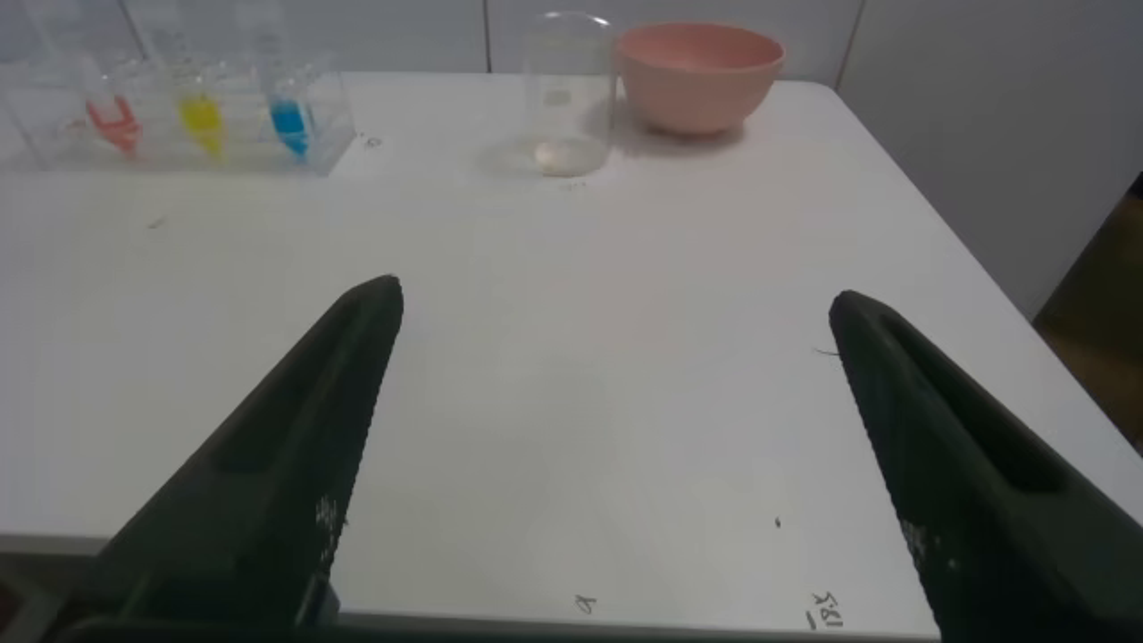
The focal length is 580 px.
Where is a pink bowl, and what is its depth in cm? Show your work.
Position in the image: (675, 77)
Opposite edges: (624, 79), (774, 79)
Apparent size = 774 - 624 = 150 px
True size: about 12.5 cm
Distance from the camera = focal length * true size / apparent size = 580 * 12.5 / 150 = 48.3 cm
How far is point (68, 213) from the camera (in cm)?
42.5
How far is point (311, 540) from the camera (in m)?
0.080
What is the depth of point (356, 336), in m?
0.097
